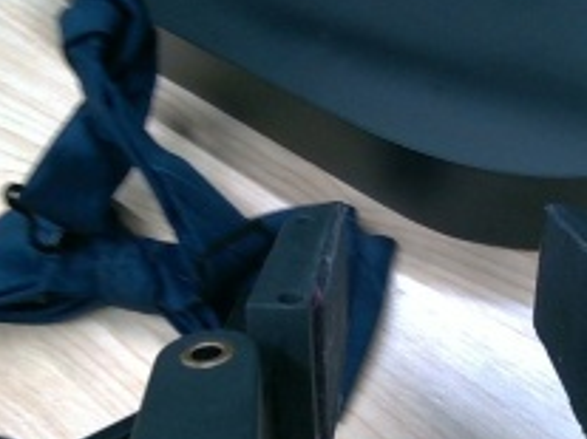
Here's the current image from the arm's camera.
The depth of the spot at pixel 474,276 is 14.9 cm.
Along the camera's viewing axis, the spot at pixel 146,284 is 15.2 cm out.
From the spot at pixel 265,182 to the spot at pixel 503,211 it is 7.4 cm.
In the comparison between the spot at pixel 157,290 and the spot at pixel 307,327, the closer to the camera is the spot at pixel 307,327.
The spot at pixel 222,293 lies at roughly 13.6 cm from the camera.
The estimated depth of the spot at pixel 503,211 from the camera is 13.9 cm.
The distance separating the spot at pixel 222,293 and the spot at pixel 474,276 is roughly 6.1 cm.
The depth at the spot at pixel 265,182 is 18.5 cm.
